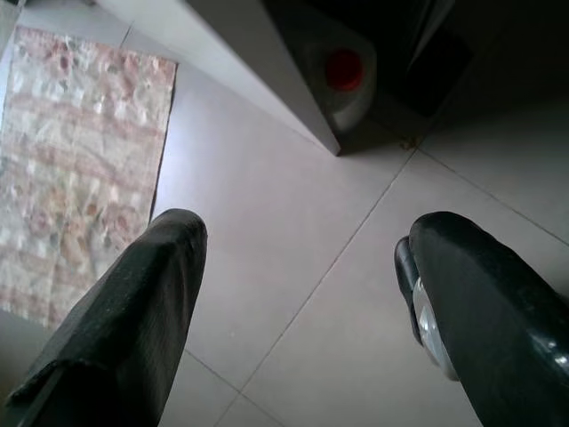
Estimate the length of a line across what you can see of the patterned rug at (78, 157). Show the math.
Physical size ≈ 62.4 cm
Opposite edges: (52, 327), (97, 44)
Size in pixels = √((97 − 52)² + (327 − 44)²) = 287 px
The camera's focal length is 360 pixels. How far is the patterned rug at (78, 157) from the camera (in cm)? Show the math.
Distance = focal length × physical size ÷ size in pixels = 360 × 62.4 ÷ 287 = 78.3 cm
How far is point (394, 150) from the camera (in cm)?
61.8
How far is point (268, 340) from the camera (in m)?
0.705
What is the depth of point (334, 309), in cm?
67.0
